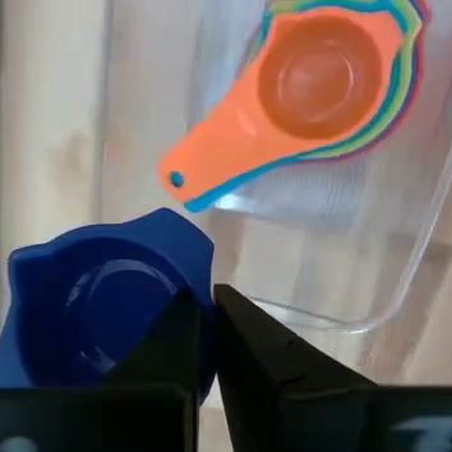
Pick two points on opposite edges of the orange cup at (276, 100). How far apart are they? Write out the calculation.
True size ≈ 5.4 cm
Edges: (243, 74), (330, 143)
Size in the image = √((330 − 243)² + (143 − 74)²) = 111 px
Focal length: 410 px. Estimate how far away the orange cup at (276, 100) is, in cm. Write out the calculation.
Depth = focal length × true size / size in the image = 410 × 5.4 / 111 = 19.9 cm
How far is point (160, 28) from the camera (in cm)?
28.8
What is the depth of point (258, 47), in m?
0.20
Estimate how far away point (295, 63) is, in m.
0.20
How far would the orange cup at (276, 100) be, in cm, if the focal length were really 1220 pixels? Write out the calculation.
Depth = focal length × true size / size in the image = 1220 × 5.4 / 111 = 59.4 cm
